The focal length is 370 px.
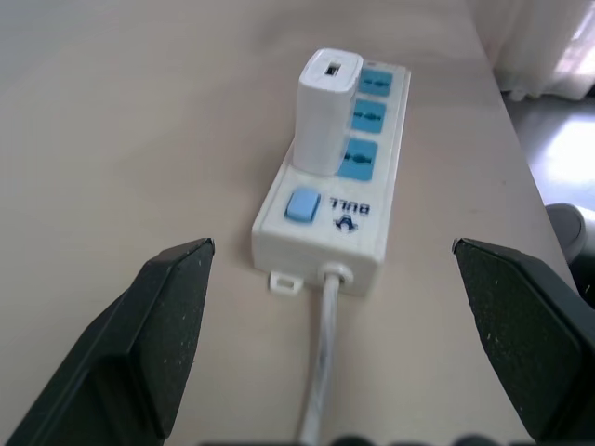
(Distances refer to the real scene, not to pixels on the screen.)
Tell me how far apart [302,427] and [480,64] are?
0.326 m

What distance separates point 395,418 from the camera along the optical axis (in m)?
0.131

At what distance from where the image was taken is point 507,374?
0.078 m

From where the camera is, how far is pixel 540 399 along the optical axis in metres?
0.066

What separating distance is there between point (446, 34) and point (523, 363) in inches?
14.41

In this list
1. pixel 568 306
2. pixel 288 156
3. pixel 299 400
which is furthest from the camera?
pixel 288 156

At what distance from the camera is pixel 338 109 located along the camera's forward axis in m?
0.146

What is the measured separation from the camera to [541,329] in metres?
0.066

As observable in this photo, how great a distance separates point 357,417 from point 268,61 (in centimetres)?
26.6

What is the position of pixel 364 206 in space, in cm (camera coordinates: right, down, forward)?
(2.9, -0.8, 15.9)

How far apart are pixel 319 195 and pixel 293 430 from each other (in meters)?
0.091

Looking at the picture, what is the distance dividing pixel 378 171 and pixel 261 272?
0.073m

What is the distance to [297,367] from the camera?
0.469ft

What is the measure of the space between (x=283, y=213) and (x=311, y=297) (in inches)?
1.61

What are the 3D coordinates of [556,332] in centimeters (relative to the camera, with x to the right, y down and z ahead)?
(4.5, 1.9, 6.3)

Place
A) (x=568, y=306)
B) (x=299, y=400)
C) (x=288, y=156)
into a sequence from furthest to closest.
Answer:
(x=288, y=156) > (x=299, y=400) > (x=568, y=306)

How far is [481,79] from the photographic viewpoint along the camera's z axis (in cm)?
30.2

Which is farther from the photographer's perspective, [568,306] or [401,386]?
[401,386]

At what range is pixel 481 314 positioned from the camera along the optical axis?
0.089m

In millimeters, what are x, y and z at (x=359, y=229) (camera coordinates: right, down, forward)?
(25, 2, 150)

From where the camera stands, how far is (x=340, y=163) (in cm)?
17.4

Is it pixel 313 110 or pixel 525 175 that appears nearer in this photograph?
pixel 313 110

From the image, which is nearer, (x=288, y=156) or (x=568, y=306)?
(x=568, y=306)
